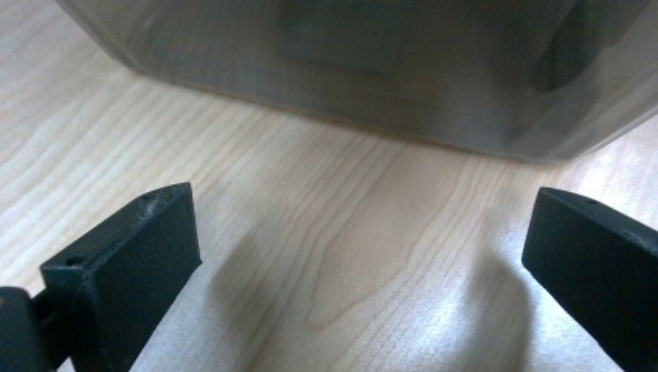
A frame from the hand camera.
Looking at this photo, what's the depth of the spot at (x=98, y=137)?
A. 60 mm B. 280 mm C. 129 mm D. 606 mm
C.
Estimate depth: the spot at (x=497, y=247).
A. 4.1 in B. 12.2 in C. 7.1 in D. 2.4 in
A.
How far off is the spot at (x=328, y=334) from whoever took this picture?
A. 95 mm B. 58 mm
A.
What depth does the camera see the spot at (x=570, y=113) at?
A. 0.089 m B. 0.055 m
A.
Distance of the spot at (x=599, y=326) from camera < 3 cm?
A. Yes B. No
B.
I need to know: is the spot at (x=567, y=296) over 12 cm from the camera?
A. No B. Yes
A.
